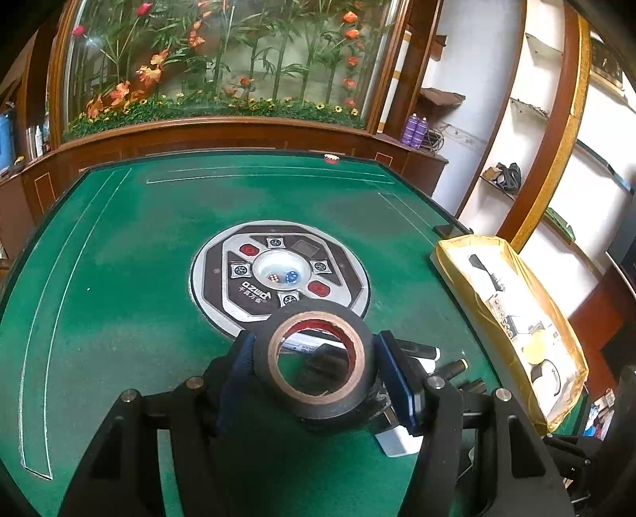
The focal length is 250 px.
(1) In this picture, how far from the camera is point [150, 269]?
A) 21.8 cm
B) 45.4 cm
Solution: A) 21.8 cm
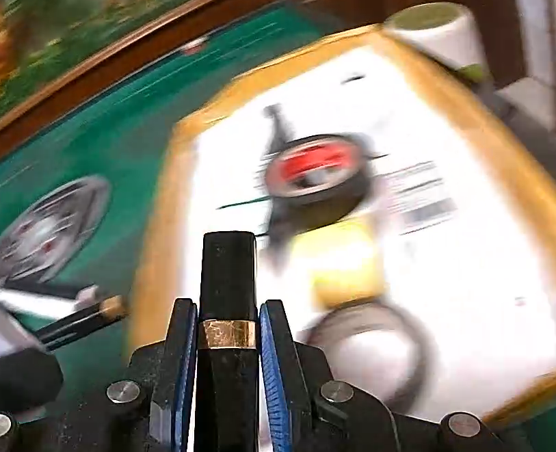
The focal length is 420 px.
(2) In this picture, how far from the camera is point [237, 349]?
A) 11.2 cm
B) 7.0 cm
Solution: A) 11.2 cm
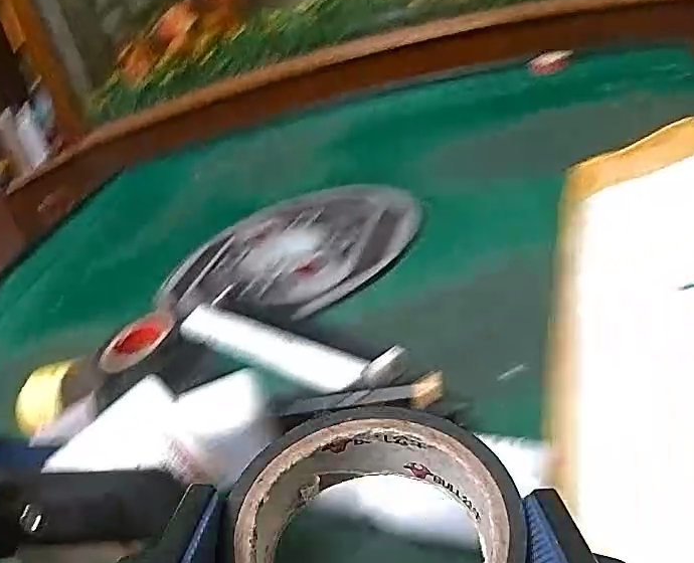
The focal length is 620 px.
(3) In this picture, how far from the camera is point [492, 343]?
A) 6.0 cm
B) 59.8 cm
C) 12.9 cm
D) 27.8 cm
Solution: D) 27.8 cm
